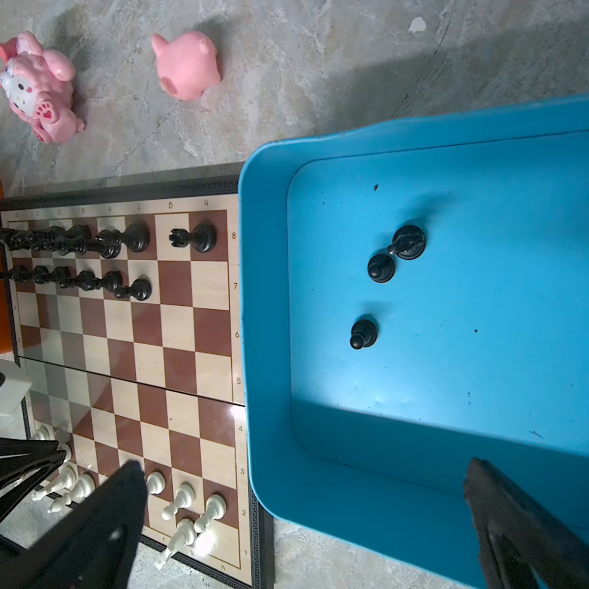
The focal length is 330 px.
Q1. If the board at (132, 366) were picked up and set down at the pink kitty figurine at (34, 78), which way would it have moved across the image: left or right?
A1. Left.

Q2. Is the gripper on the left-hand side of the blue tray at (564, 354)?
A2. Yes.

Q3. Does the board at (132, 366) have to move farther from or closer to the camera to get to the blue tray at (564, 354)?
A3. Closer.

